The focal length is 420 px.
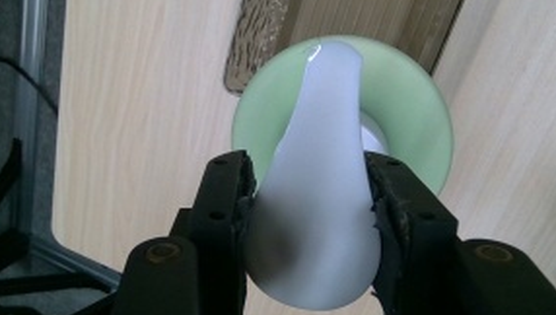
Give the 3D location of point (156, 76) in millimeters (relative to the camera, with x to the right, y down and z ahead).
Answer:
(-131, -87, 453)

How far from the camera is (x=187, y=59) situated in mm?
439

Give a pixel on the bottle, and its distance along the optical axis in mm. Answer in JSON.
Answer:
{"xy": [315, 216], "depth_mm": 92}

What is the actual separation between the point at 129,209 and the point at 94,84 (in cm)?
15.4

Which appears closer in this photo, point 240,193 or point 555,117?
point 240,193

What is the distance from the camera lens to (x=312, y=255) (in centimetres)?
9.1

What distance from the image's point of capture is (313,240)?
91 millimetres

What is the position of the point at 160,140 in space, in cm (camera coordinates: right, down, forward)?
(-13.3, -1.9, 47.5)

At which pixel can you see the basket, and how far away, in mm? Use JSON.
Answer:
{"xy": [273, 10], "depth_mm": 399}

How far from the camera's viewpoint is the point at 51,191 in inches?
54.15

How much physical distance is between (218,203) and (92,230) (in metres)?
0.518

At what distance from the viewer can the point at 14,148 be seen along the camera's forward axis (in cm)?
134.1

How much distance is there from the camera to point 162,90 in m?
0.457

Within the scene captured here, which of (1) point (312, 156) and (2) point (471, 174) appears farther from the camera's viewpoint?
(2) point (471, 174)

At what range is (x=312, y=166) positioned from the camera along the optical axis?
99 mm

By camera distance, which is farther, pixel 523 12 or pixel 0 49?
pixel 0 49

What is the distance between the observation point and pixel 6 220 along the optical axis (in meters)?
1.458

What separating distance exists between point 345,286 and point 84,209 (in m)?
0.517

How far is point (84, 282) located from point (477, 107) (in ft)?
4.513
